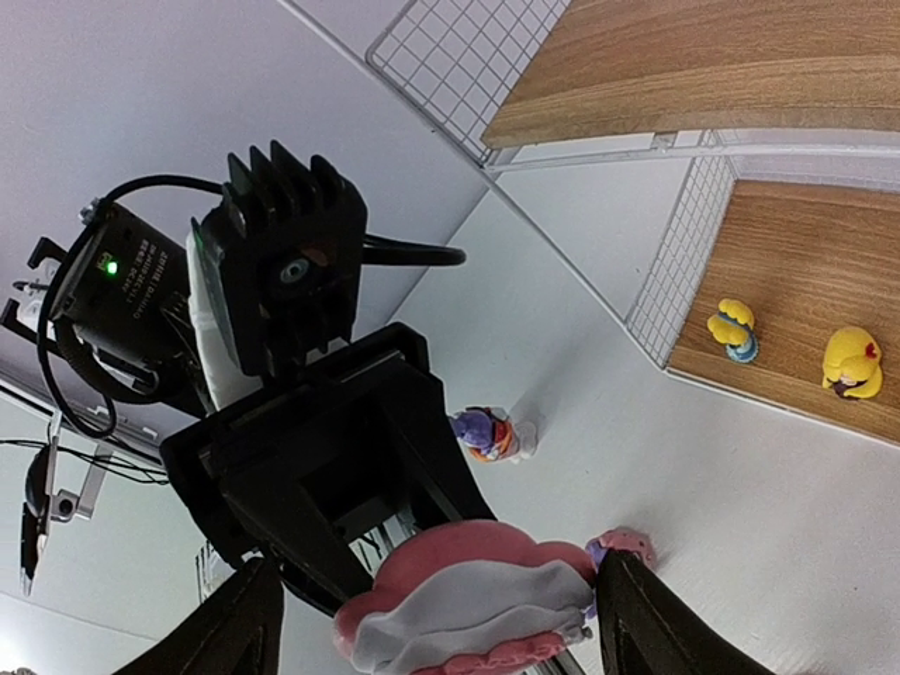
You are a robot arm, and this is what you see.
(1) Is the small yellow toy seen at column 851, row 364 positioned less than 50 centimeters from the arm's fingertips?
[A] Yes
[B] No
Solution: [A]
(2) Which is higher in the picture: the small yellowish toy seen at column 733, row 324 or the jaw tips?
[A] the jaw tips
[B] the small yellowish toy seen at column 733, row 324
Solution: [B]
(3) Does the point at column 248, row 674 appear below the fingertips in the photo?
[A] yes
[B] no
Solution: [A]
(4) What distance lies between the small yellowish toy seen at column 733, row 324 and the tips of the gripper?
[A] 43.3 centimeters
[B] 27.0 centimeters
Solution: [B]
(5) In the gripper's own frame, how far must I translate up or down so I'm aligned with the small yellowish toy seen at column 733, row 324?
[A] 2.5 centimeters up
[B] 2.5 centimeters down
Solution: [B]
